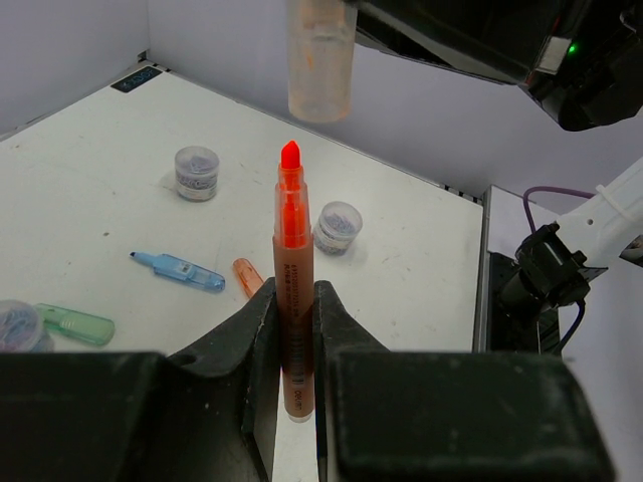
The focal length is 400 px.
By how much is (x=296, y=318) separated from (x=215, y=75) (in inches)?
31.25

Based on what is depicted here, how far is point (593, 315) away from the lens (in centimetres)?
60.6

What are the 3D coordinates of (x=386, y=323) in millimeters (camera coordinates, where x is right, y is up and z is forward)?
(92, -100, 500)

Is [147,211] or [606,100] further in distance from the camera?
[147,211]

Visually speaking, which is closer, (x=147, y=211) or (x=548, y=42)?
(x=548, y=42)

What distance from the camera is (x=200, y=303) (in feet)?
1.493

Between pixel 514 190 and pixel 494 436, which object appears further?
pixel 514 190

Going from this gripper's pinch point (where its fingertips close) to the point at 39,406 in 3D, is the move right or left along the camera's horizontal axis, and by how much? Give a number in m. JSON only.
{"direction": "left", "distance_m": 0.017}

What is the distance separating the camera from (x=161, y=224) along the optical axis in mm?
516

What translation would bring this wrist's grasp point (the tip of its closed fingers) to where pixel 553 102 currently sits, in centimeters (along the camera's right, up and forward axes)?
(14.1, 9.7, 7.2)

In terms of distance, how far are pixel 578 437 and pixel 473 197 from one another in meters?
0.808

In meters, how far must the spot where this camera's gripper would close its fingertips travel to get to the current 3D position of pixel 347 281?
0.385

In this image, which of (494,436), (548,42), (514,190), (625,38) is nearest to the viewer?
(494,436)

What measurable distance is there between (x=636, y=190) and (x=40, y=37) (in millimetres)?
791

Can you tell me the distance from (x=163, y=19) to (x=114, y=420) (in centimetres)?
89.8

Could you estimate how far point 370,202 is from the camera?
65.0 cm

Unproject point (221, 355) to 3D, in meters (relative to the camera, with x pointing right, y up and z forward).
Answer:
(-0.018, -0.022, 0.078)

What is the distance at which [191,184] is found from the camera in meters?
0.531

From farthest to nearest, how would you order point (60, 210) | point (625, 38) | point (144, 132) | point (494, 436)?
point (144, 132)
point (60, 210)
point (625, 38)
point (494, 436)

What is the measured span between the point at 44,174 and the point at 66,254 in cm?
14.7

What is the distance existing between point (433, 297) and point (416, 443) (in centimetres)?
54.6

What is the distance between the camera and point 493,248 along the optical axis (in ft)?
2.098

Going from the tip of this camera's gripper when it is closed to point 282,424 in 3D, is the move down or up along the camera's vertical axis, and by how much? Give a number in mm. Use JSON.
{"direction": "down", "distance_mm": 162}

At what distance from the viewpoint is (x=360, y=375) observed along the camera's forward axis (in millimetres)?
34

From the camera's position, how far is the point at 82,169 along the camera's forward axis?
21.44 inches

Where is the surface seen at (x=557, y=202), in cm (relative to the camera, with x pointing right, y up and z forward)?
(46.3, 8.1, 74.5)

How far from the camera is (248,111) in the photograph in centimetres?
73.8
